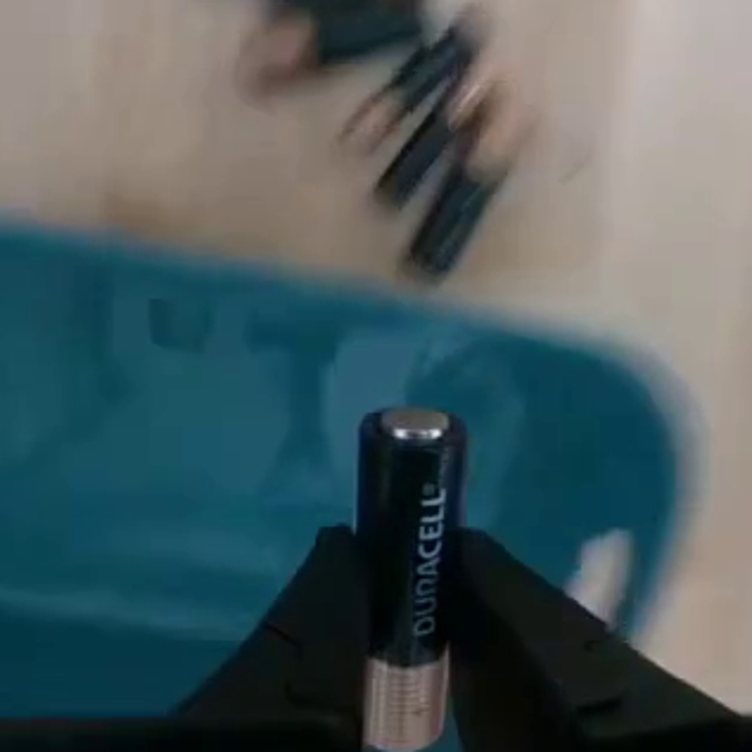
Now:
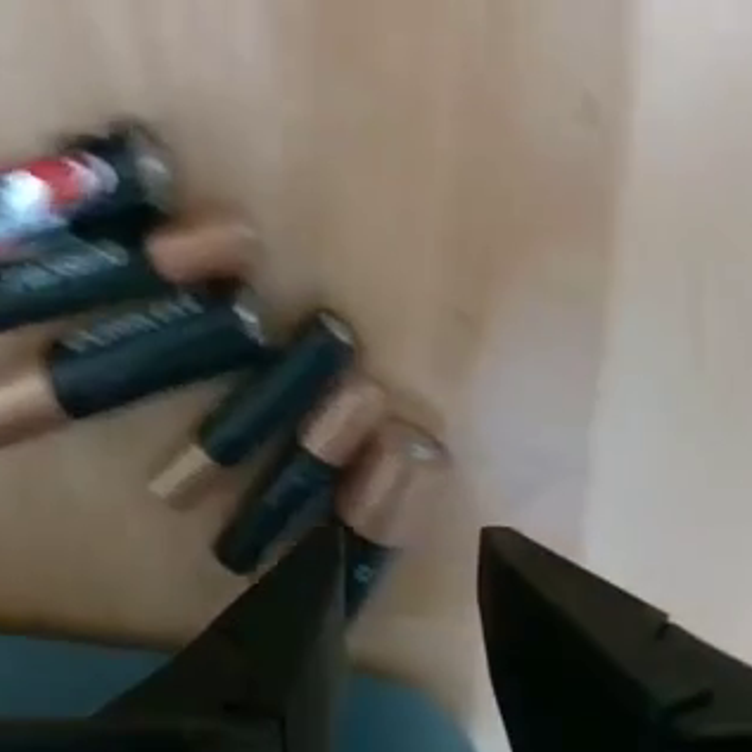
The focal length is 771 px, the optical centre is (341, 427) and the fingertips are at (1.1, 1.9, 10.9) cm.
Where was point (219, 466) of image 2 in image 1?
[402, 109]
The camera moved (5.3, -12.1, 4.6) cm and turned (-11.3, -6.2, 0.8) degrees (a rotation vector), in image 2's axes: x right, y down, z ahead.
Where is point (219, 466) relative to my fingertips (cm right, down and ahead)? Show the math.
In image 1: (402, 109)
Lens distortion: small
Corrected for the turn = (402, 109) rotated by (11.3, 6.2, -0.8) degrees = (493, -96)
Disparity in y = -96 − 466 = -562 px
Pixels from centre = -96 − 427 = -523 px
Depth = (focal length × move down − pixels from centre × move ahead) ÷ disparity = (771 × (-12.1) − (-523) × 4.6) ÷ (-562) = (-9329.1 − (-2405.8)) ÷ (-562) = -6923.3 ÷ (-562) = 12.3 cm
Right of the camera = (x − centre x) × depth ÷ focal length = (219 − 341) × 12.3 ÷ 771 = -1.9 cm
Down from the camera = (y − centre y) × depth ÷ focal length = (466 − 427) × 12.3 ÷ 771 = 0.6 cm
Offset = (right, down, depth) − fingertips = (-1.9, 0.6, 12.3) − (1.1, 1.9, 10.9) = (-3.0, -1.3, 1.4) cm
If I closed now, would that point be between the fingertips? no
